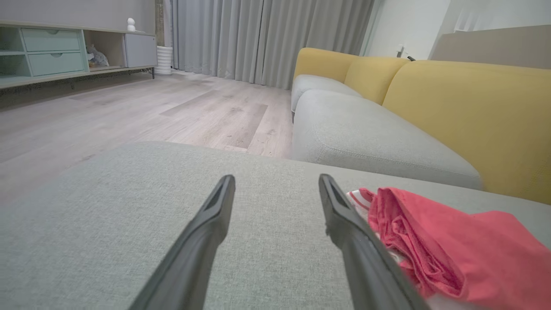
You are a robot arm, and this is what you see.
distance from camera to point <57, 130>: 1083 millimetres
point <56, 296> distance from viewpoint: 142 millimetres
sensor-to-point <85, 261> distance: 169 millimetres
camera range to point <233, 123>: 1627 millimetres
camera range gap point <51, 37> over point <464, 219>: 1112 millimetres
